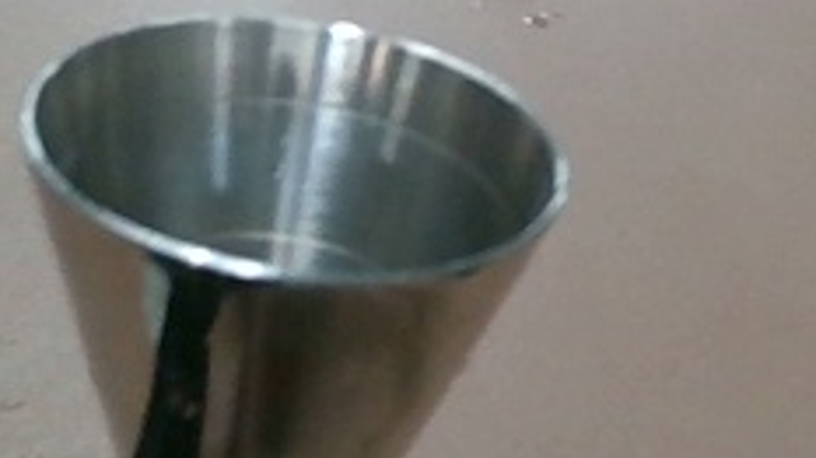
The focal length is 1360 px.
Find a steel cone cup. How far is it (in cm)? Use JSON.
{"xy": [292, 208], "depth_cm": 13.4}
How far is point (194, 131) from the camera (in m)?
0.129
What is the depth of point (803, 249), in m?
0.366
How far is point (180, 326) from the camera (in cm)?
10.0
